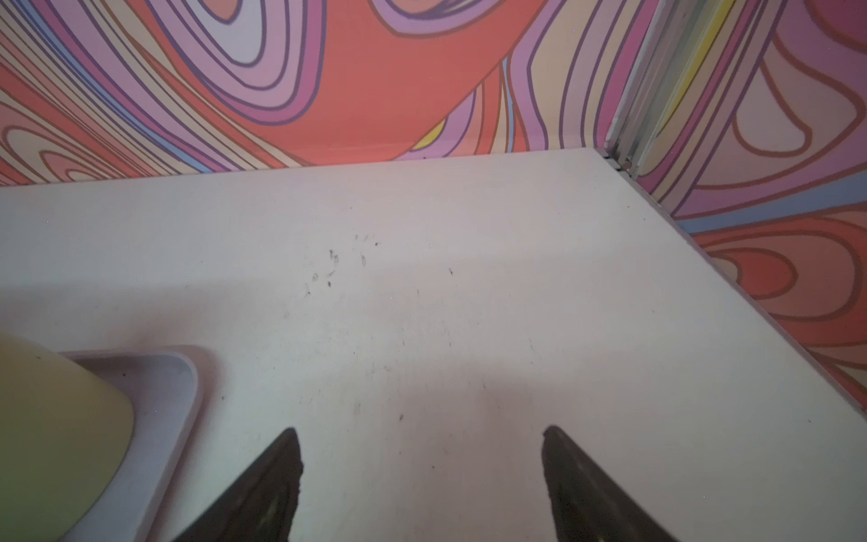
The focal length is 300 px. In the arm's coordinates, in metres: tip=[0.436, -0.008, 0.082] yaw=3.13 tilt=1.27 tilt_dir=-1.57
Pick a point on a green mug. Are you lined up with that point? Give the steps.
Green mug: pixel (64, 413)
Where the gripper would land if it went straight down: (418, 499)
Error right in the image ≈ -0.159 m
Error up in the image ≈ 0.025 m
Image right, in the arm's axes = (cos(yaw), sin(yaw)) = (cos(3.13), sin(3.13)) = (-1.000, 0.012)
Image up, in the arm's axes = (-sin(yaw), cos(yaw)) = (-0.012, -1.000)
Move = error right × image right + error up × image up = -0.159 × (-1.000, 0.012) + 0.025 × (-0.012, -1.000) = (0.159, -0.027) m
Target = tip + move = (0.436, -0.008) + (0.159, -0.027) = (0.595, -0.035) m
Length of the move = √(0.159² + (-0.027)²) = 0.161 m
Lined up (within 0.02 m)? 0.161 ≥ 0.02, so no
